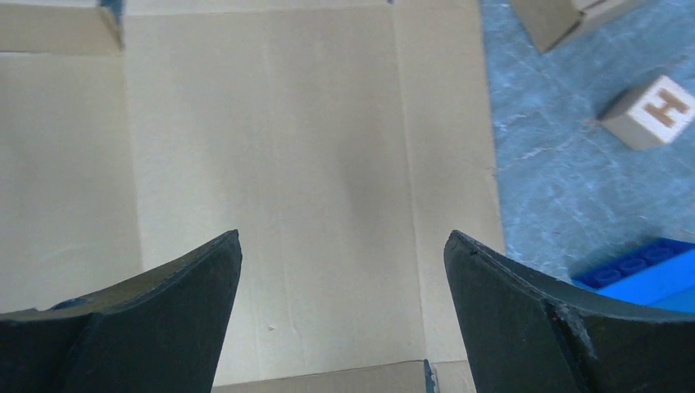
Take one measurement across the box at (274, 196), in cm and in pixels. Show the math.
Real size: about 36.4 cm
Edge pixels: (45, 196), (497, 196)
Apparent size = 497 - 45 = 452 px
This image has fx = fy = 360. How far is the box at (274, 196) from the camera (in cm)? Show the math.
Distance = focal length * real size / apparent size = 360 * 36.4 / 452 = 29.0 cm
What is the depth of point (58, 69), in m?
0.295
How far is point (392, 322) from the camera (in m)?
0.258
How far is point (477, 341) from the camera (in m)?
0.113
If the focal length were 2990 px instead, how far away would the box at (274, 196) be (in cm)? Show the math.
Distance = focal length * real size / apparent size = 2990 * 36.4 / 452 = 240.8 cm
